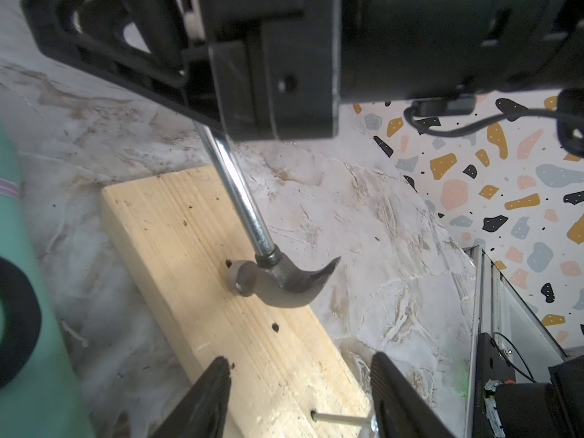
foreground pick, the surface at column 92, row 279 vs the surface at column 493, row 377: The surface at column 92, row 279.
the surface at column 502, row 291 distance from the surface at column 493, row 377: 21.8 centimeters.
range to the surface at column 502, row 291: 44.9 centimeters.
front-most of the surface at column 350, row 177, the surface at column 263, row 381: The surface at column 263, row 381.
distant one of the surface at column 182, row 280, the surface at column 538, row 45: The surface at column 182, row 280.
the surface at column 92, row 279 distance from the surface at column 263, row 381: 11.6 centimeters.
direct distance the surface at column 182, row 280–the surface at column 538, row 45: 16.2 centimeters.
